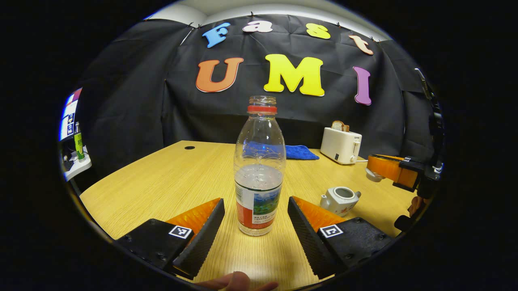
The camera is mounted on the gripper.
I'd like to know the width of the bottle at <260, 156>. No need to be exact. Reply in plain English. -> Edge to edge, the bottle at <260, 156> spans 5 centimetres.
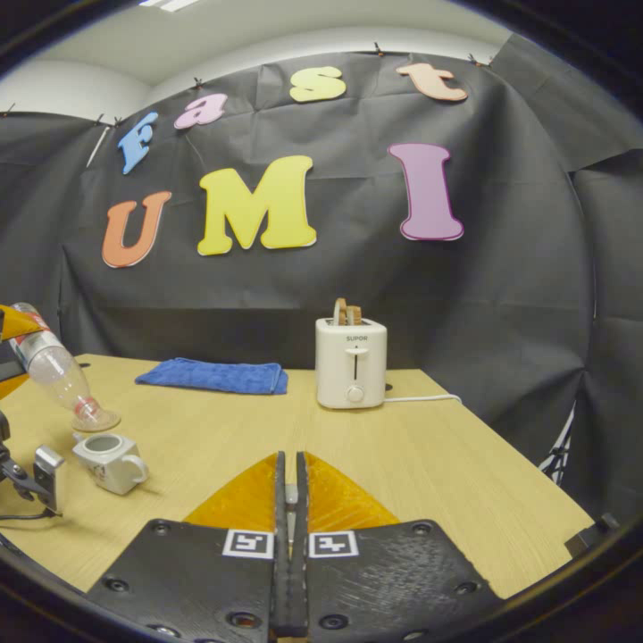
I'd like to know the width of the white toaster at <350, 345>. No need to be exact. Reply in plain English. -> Edge to edge, the white toaster at <350, 345> spans 12 centimetres.
